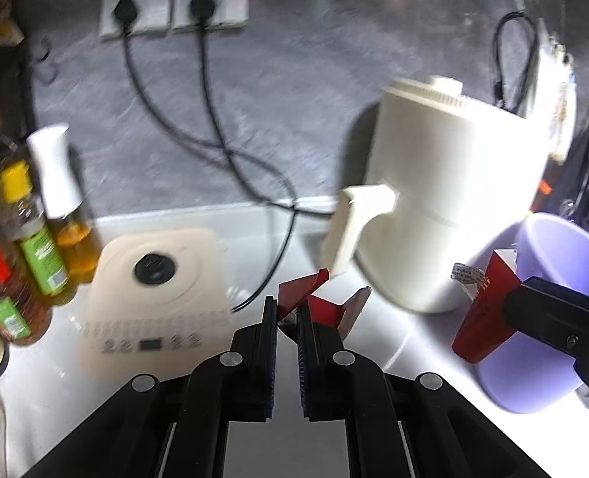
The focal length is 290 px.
<question>In this picture, how far from the camera is the spot at pixel x=283, y=225 in cm? Answer in a sentence.</question>
<answer>The distance between the lens and the spot at pixel x=283, y=225 is 44.1 cm.</answer>
<question>Estimate the distance from the camera to the spot at pixel x=380, y=382. [cm] Answer in a sentence.</question>
<answer>The range from the camera to the spot at pixel x=380, y=382 is 6.9 cm.</answer>
<question>Looking at this photo, would you say the spot at pixel x=332, y=83 is nearer to the camera than the spot at pixel x=349, y=190? True or false?</question>
<answer>False</answer>
